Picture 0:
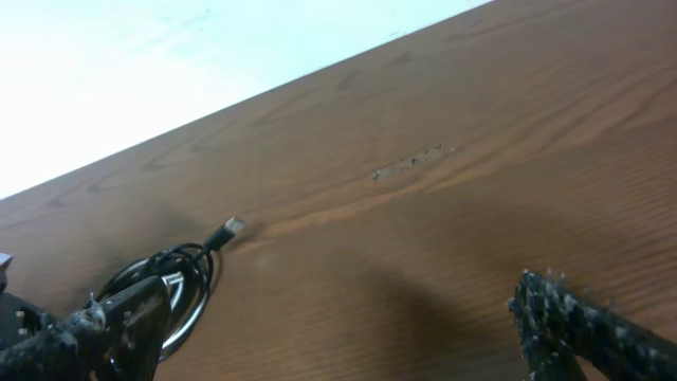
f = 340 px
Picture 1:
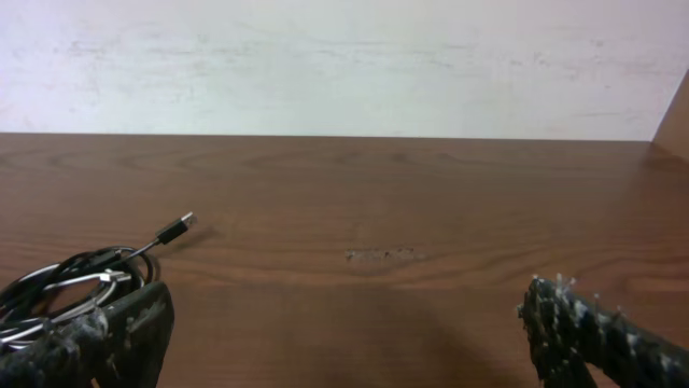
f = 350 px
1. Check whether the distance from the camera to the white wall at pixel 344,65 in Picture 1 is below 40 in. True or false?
true
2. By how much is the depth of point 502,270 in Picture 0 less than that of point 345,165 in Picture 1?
11.9 in
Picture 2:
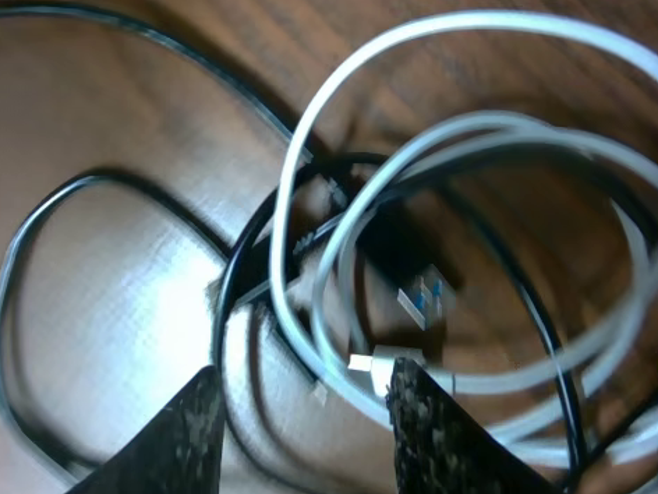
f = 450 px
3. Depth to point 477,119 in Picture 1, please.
~23.2 in
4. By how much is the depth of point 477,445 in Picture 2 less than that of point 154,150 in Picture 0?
20.0 in
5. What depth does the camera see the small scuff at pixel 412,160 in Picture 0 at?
~12.7 in
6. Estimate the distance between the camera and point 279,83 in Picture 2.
~4.9 in
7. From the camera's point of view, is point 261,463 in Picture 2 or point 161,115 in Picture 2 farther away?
point 261,463 in Picture 2
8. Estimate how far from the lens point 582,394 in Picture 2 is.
~5.1 in
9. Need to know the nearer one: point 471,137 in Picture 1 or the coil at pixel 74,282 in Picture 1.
the coil at pixel 74,282 in Picture 1
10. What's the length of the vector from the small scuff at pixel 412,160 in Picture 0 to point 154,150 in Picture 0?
~17.8 in
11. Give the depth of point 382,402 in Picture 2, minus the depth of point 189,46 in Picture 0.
-15.4 in
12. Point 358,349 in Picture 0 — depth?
~8.5 in
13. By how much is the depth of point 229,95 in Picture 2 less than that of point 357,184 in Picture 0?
7.9 in
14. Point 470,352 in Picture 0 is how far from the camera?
~7.5 in
